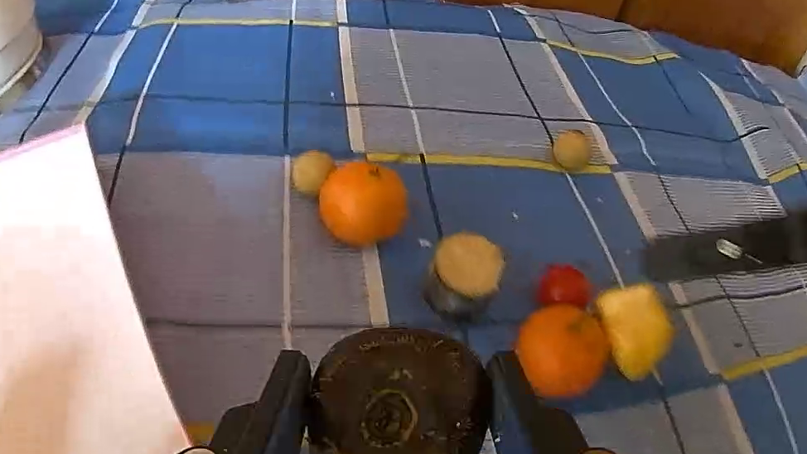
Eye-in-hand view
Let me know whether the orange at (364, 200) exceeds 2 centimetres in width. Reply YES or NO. YES
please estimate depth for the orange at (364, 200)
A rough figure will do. 23 centimetres
